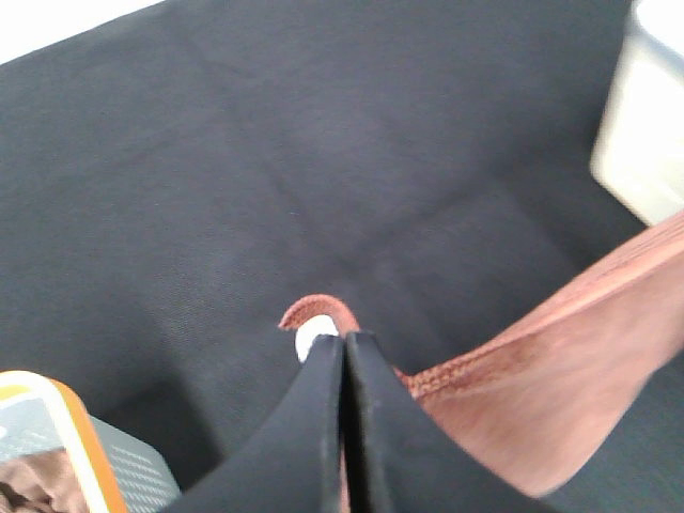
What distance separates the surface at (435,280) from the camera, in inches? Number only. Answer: 22.5
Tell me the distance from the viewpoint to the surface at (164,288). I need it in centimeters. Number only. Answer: 61.1
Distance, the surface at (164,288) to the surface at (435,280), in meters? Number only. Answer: 0.309
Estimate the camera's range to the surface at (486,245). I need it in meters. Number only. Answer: 0.584
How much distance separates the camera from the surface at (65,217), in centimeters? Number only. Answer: 68.5
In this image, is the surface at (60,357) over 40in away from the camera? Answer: Nope
